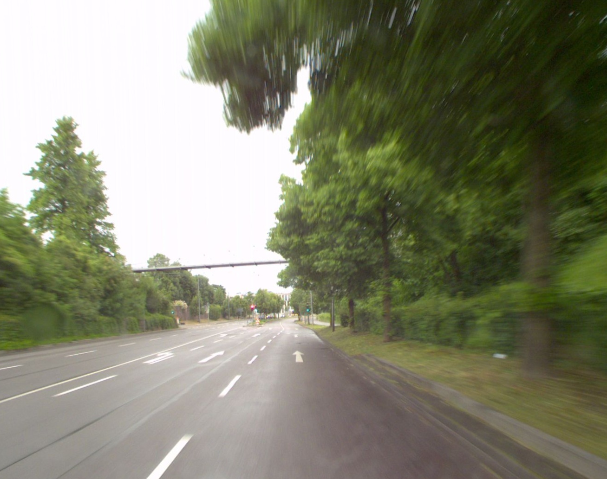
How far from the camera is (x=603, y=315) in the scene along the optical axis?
6.17 meters

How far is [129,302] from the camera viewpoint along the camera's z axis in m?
35.8

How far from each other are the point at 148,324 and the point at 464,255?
1181 inches

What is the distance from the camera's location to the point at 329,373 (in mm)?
11923

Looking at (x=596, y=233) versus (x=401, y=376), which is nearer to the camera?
(x=401, y=376)

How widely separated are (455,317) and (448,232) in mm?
6859

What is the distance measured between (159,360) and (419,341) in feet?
30.5

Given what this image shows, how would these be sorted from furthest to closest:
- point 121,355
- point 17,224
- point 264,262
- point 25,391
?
point 264,262, point 17,224, point 121,355, point 25,391

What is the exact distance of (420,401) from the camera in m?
6.95

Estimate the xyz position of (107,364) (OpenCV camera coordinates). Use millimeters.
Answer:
(-6753, 4213, 14714)

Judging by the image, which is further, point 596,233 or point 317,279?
point 317,279

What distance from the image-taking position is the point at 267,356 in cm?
1693

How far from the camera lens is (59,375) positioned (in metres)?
11.8

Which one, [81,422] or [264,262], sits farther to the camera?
[264,262]

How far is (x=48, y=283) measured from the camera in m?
24.2

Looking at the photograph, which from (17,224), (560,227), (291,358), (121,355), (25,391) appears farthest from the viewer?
(17,224)

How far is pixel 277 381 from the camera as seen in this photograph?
10269 mm

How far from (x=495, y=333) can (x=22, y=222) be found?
24.3 m

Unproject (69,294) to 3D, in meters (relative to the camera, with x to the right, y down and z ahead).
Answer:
(-13.84, 3.23, 25.95)

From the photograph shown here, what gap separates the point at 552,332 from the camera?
745 centimetres

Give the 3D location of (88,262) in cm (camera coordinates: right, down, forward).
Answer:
(-1509, 165, 3099)

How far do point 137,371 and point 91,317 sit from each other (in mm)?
19342

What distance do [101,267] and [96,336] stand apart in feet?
22.1
